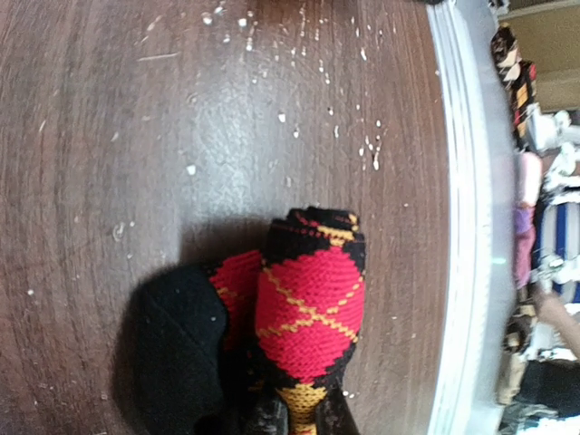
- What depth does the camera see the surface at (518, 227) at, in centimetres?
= 41.2
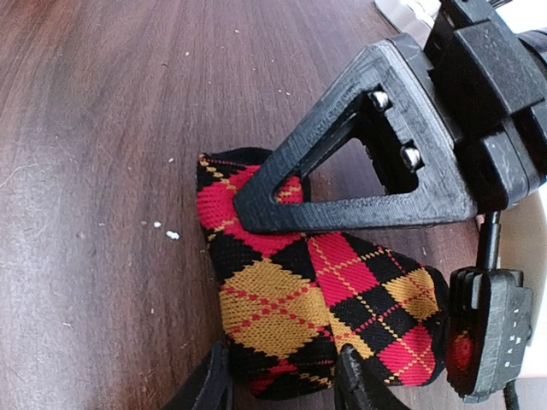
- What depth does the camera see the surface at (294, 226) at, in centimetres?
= 9.5
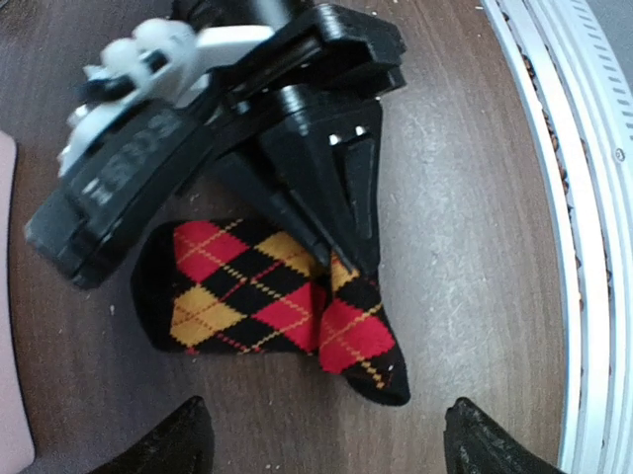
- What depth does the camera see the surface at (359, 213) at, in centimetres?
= 14.1
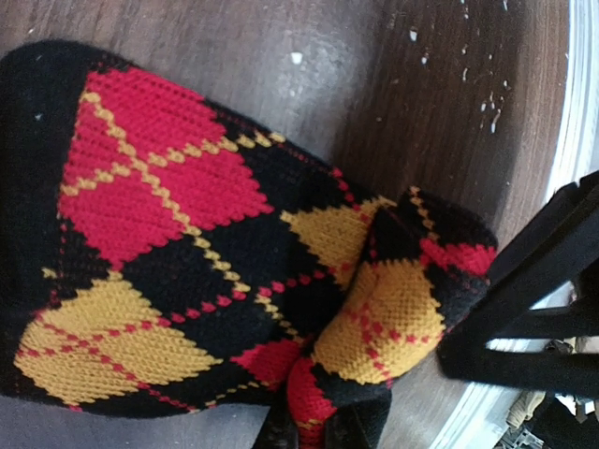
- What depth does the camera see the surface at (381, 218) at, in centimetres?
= 7.1
